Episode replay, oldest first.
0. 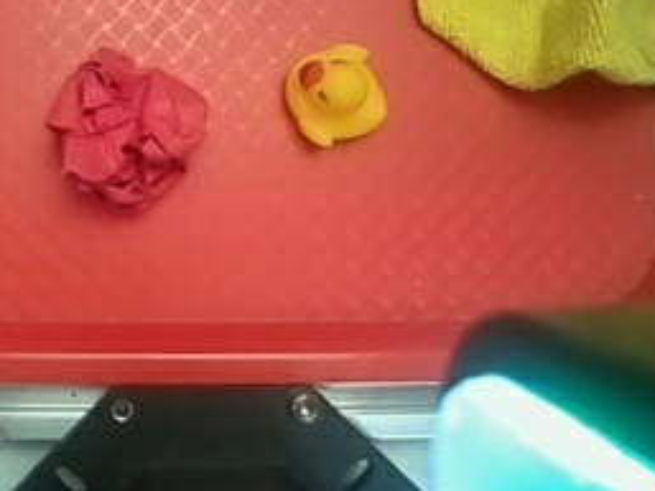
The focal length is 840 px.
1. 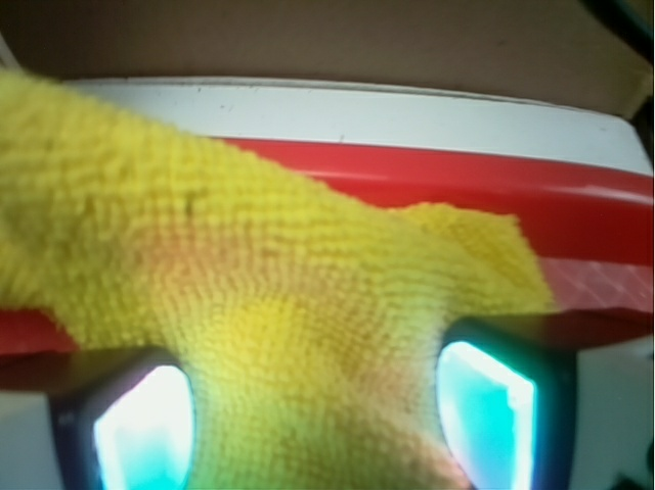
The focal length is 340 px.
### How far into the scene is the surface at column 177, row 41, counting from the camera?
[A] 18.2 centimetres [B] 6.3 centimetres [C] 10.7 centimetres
C

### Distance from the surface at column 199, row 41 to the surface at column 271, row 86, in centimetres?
2.8 centimetres

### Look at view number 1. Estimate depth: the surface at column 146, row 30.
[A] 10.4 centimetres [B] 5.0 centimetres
A

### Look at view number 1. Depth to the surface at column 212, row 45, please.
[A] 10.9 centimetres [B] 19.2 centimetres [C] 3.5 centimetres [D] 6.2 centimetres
A

